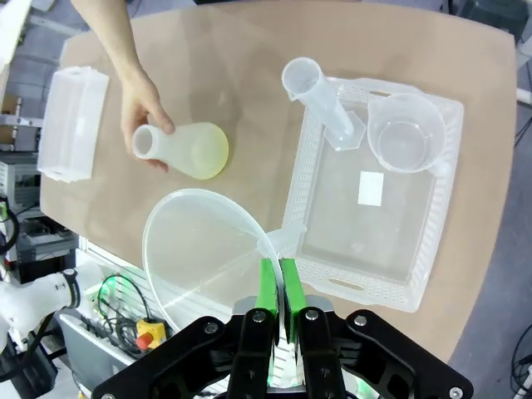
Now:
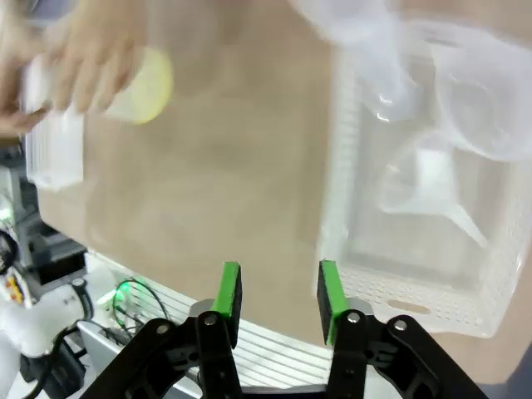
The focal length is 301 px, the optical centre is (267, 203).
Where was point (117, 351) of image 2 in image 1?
[96, 342]
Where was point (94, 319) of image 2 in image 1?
[79, 309]
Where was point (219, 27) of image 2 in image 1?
[222, 68]
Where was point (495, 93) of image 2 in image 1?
[423, 130]
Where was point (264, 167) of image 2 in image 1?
[245, 178]
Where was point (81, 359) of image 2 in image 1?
[54, 361]
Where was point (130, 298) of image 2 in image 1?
[115, 292]
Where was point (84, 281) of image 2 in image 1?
[74, 271]
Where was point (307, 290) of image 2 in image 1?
hidden
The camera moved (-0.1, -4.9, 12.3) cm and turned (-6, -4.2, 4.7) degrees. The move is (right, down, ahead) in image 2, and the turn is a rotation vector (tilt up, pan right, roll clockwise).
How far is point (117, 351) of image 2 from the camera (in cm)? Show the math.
Match in image 1: (96, 342)
Lens distortion: too large to triangulate
Estimated depth ≈ 83.8 cm
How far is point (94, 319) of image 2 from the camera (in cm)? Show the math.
Match in image 1: (79, 309)
Lens distortion: too large to triangulate
Estimated depth ≈ 75.3 cm
